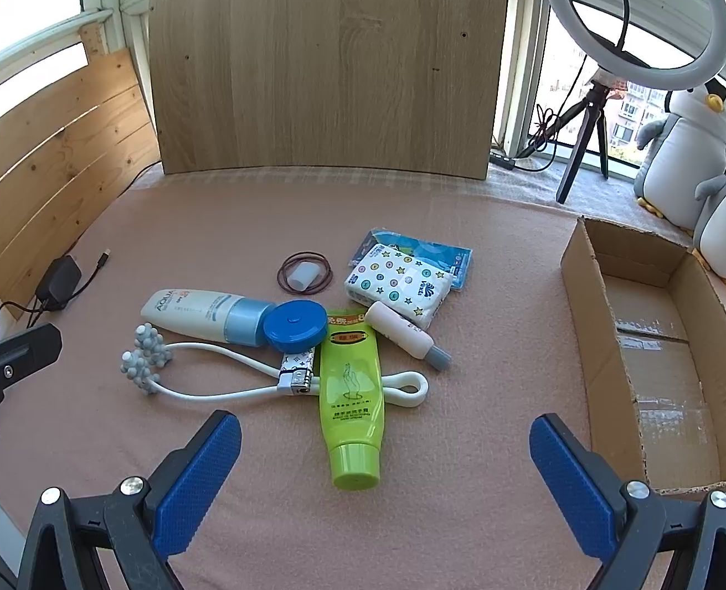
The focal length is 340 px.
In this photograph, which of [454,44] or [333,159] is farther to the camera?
[333,159]

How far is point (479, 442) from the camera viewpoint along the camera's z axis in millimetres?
215

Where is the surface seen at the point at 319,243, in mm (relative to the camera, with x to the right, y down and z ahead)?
(-47, -56, 369)

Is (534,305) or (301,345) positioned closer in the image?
(301,345)

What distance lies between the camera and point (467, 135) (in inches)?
16.65

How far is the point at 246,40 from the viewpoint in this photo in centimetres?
38.6

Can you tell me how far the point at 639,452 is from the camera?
0.135 meters

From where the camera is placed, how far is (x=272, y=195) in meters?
0.446

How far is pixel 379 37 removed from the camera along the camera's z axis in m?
0.363

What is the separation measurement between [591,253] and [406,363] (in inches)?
7.39

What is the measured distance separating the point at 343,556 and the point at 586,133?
0.560m

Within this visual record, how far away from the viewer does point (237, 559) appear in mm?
163

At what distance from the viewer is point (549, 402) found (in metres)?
0.230

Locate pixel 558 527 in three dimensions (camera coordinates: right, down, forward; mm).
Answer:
(130, 156, 163)

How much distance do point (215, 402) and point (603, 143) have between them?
64.1cm

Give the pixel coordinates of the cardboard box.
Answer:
(715, 330)

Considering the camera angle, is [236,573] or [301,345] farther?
[301,345]

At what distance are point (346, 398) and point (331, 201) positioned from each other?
28.1 cm
